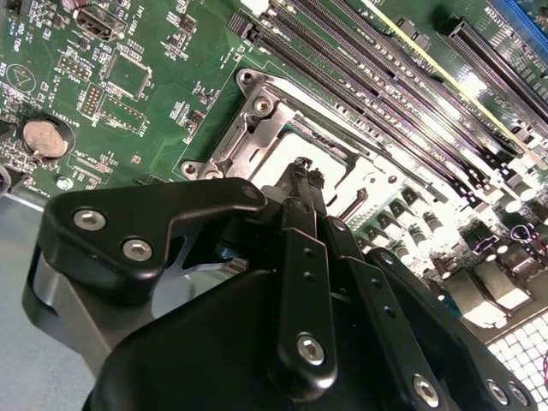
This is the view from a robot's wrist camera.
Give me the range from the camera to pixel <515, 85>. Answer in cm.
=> I'd estimate 14.8 cm.
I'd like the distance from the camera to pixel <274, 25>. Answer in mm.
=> Around 139 mm.
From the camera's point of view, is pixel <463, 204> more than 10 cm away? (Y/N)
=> Y.
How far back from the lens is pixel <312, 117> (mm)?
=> It's 158 mm away.
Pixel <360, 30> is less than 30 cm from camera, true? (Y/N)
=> Y.
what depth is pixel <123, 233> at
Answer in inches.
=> It's about 2.9 in away.
